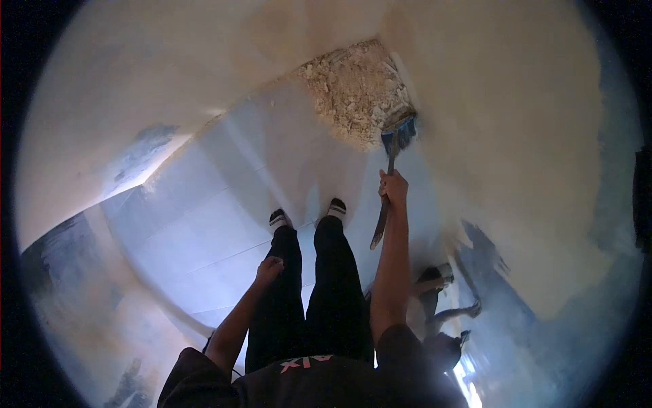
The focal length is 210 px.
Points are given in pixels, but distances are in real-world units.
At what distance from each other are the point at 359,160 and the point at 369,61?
0.54m

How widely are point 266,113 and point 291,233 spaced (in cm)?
68.6

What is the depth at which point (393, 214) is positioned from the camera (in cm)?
46.9

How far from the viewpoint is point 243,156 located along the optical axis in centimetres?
110.7

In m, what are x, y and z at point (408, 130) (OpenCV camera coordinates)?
(0.408, -0.379, 1.028)

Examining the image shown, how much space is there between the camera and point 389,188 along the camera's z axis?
493mm

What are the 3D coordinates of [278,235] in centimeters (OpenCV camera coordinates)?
(-32.2, 20.6, 119.3)

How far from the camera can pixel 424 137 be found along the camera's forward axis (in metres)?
1.01

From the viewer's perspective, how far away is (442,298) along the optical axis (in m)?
1.47

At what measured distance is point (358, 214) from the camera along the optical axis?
117.0 cm

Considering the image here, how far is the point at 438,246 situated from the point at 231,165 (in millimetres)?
1437

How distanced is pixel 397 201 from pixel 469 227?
24.32 inches

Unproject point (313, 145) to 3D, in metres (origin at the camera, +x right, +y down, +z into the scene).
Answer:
(-0.107, -0.289, 1.064)

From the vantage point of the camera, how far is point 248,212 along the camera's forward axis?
1.18 meters

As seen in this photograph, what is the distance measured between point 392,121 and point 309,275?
0.86 m

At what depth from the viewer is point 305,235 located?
1.17 m

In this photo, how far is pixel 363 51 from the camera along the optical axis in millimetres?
872

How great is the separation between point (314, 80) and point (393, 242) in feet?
2.89
